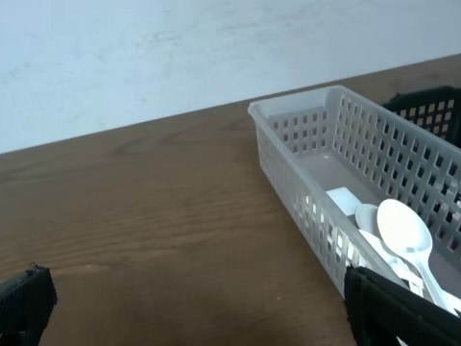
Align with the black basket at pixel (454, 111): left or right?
Right.
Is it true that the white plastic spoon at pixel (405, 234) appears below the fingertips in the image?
No.
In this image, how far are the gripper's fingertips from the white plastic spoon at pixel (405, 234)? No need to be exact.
Around 255 mm.
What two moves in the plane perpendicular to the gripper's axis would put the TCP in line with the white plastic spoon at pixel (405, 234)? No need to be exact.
Right by 184 mm, down by 95 mm.
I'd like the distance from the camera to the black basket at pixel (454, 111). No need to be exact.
Around 360 mm.
